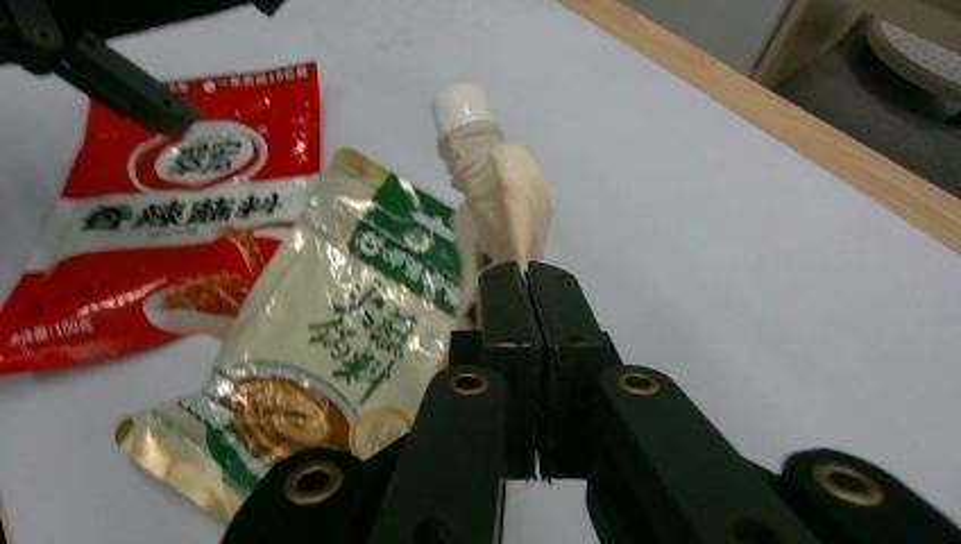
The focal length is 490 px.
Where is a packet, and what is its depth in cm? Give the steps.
Position in the image: (332, 357)
Opposite edges: (201, 504), (441, 205)
Size in the image = √((441 − 201)² + (504 − 205)²) = 383 px
Real size ≈ 17.2 cm
Depth = focal length × real size / size in the image = 490 × 17.2 / 383 = 22.0 cm
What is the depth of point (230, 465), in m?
0.204
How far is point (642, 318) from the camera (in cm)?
27.6
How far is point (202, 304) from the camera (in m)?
0.245
